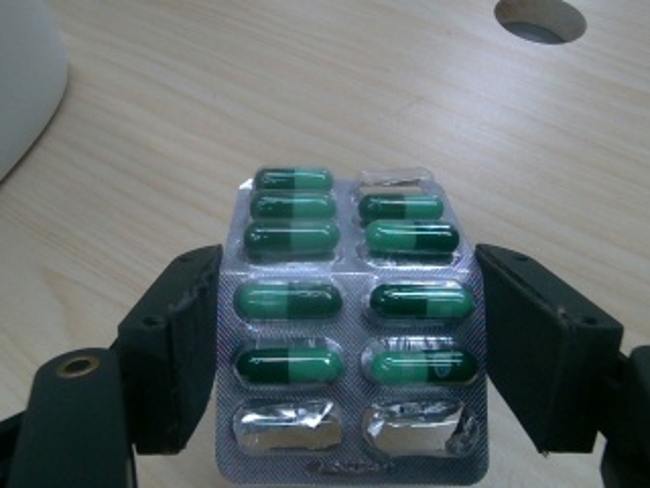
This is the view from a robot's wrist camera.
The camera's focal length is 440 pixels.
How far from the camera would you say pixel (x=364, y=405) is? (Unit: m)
Maybe 0.082 m.
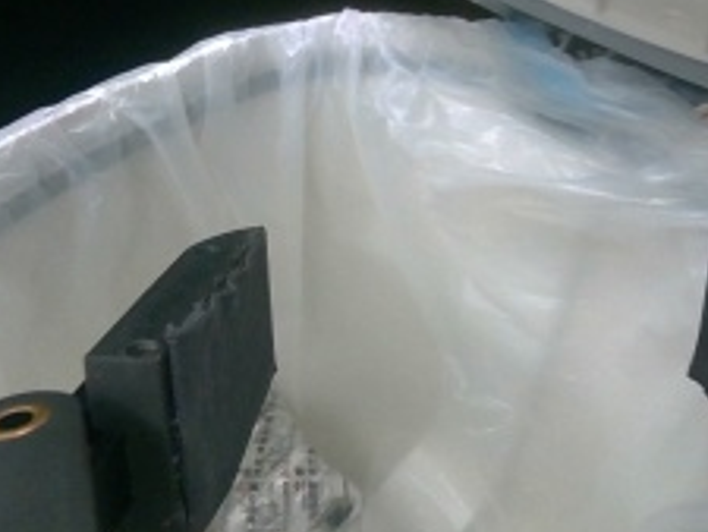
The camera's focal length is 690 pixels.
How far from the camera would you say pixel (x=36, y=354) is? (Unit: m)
Maybe 0.200 m.
